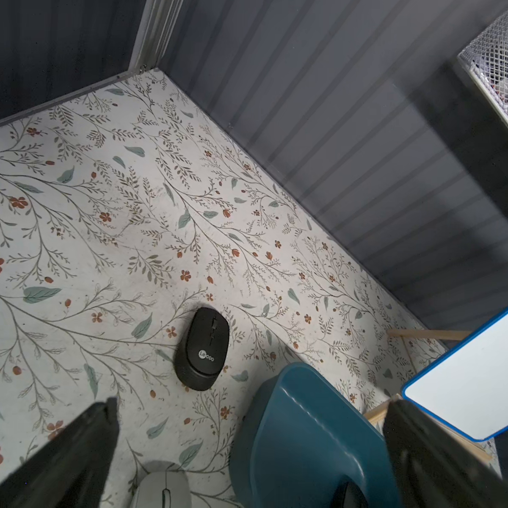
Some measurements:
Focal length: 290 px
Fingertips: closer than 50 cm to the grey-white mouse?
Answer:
yes
